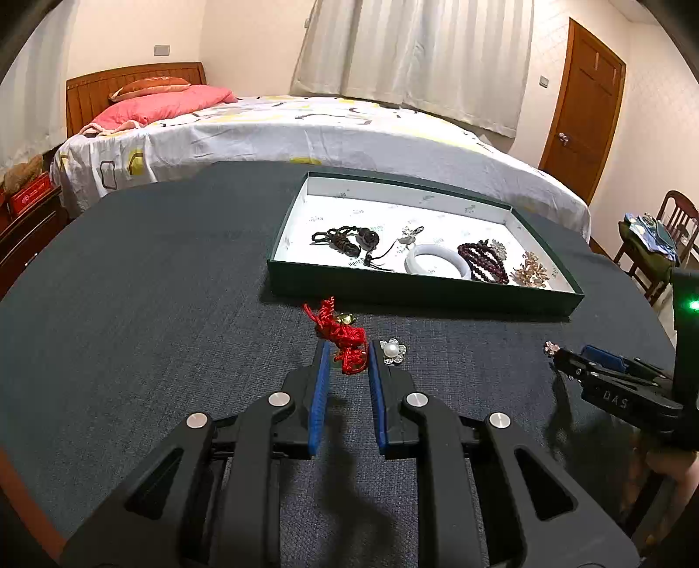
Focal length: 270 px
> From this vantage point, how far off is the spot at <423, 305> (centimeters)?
The depth is 22.0 centimeters.
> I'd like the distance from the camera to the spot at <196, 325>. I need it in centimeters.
The depth is 18.1 centimeters.
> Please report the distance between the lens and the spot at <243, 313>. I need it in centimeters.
Roughly 19.7 centimeters.
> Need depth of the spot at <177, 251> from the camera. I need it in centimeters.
Roughly 24.3 centimeters.
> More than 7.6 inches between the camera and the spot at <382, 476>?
nope
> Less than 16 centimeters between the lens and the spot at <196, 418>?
yep
